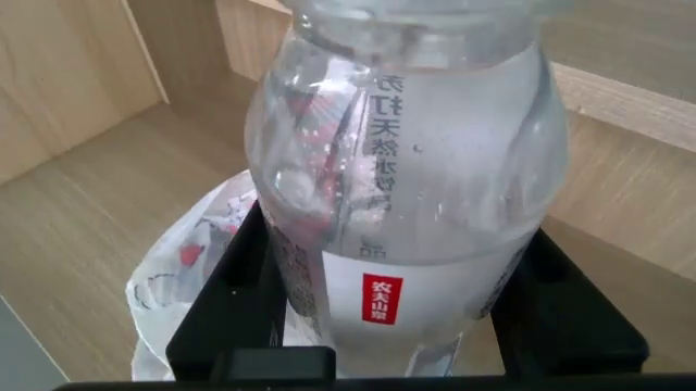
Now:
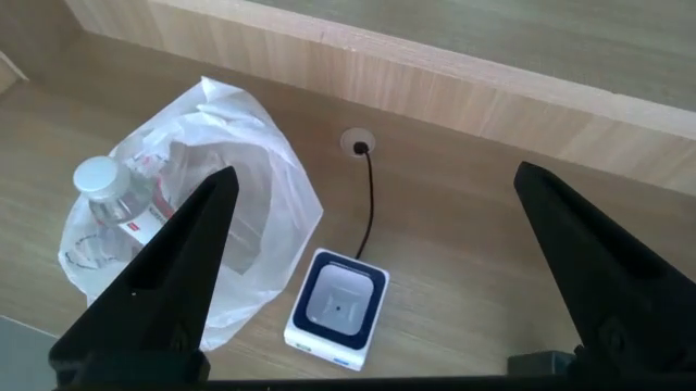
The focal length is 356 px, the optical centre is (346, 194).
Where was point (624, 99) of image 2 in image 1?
out of view
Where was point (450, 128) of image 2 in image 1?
[624, 253]
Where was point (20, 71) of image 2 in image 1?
[164, 91]
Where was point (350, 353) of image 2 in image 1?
out of view
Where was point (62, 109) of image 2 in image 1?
[187, 134]
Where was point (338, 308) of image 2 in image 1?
out of view
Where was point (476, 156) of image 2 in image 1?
[661, 301]
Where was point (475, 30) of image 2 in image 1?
out of view
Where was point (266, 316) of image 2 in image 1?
out of view
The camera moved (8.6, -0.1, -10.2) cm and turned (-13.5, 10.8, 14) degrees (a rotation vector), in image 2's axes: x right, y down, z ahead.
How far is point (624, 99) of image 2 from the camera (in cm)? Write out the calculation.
In image 1: out of view, so can't triangulate
Estimated depth ~ 35.4 cm
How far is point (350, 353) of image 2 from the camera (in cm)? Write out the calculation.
In image 1: out of view, so can't triangulate
Estimated depth ~ 40.0 cm
